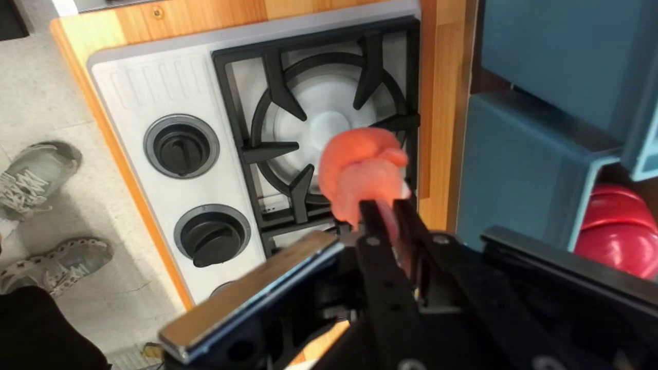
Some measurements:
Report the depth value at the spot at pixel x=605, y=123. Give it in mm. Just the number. 151
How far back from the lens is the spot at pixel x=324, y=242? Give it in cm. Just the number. 12.0
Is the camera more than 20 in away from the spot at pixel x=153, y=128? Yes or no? no
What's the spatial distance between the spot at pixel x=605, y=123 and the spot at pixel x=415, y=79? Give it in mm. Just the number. 132
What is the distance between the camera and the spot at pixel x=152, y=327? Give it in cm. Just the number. 112.9
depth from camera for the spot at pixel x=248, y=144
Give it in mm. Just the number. 259
